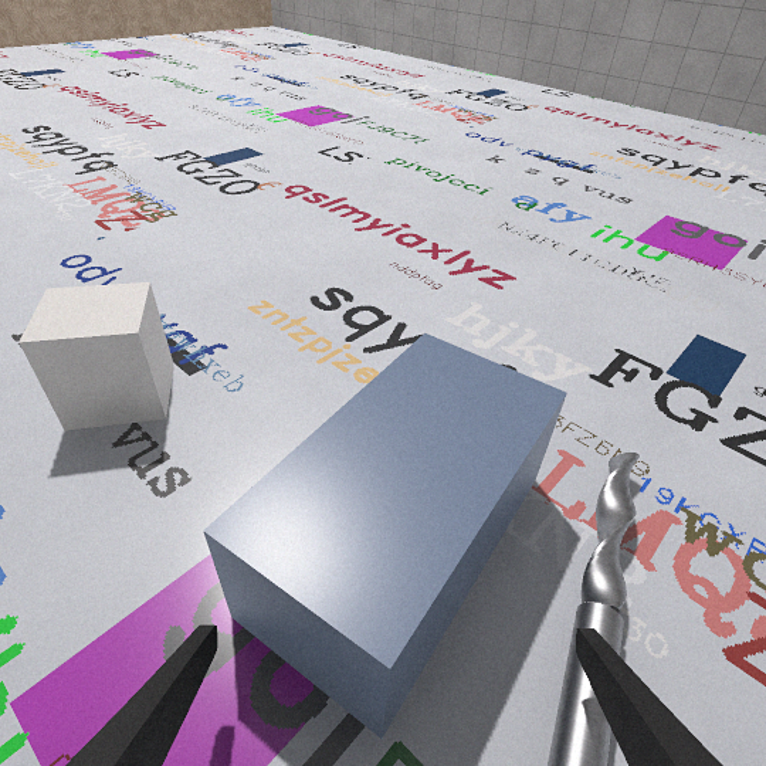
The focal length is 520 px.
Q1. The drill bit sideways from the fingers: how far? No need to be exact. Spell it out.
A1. five centimetres to the right

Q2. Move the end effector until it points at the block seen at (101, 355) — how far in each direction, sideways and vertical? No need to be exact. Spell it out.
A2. ten centimetres to the left, six centimetres up

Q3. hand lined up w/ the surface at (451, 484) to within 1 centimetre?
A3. no

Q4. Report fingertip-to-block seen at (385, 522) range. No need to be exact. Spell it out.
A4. three centimetres

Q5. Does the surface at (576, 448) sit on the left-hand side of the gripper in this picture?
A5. no

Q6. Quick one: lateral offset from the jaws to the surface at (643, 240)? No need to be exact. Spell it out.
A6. sixteen centimetres to the right

